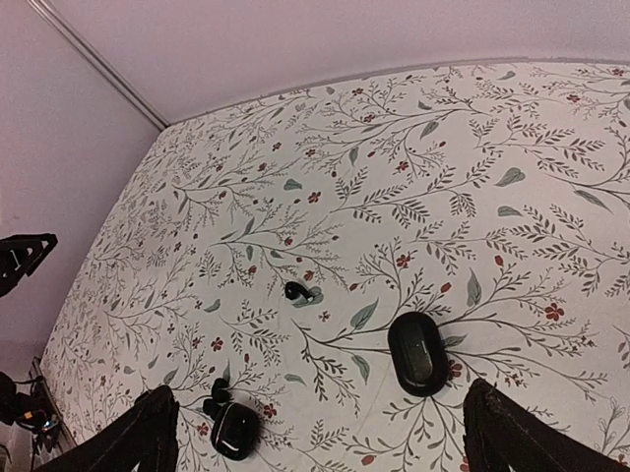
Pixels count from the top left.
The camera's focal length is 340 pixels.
**Question:** The gripper needs to line up with the black charging case at <414, 339>; what side-to-side move does that take?
A) left by 7.1 centimeters B) right by 7.1 centimeters
**Answer:** B

